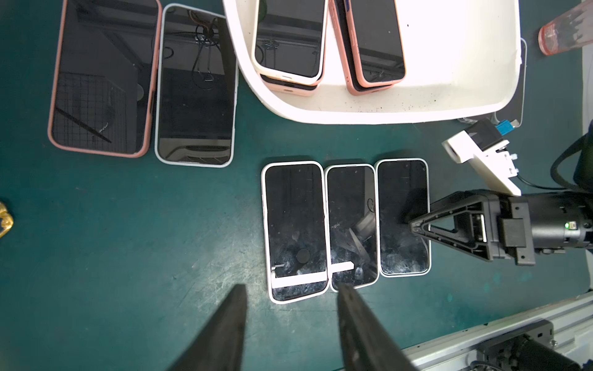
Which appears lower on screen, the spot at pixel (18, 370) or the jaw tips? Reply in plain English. In the 2D image, the spot at pixel (18, 370) appears lower than the jaw tips.
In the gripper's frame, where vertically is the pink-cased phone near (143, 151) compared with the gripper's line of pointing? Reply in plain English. In the gripper's own frame, the pink-cased phone near (143, 151)'s up/down displacement from the approach line is 19 mm up.
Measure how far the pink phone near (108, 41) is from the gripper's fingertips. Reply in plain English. Measured at the fingertips, my distance to the pink phone near (108, 41) is 264 mm.
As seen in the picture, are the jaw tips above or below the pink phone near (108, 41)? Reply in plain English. In the picture, the jaw tips are below the pink phone near (108, 41).
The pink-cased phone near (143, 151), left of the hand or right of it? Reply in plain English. The pink-cased phone near (143, 151) lies to the gripper's left.
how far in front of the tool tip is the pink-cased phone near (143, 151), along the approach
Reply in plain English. The pink-cased phone near (143, 151) lies ahead of the gripper tips, along the gripper axis, by 130 mm.
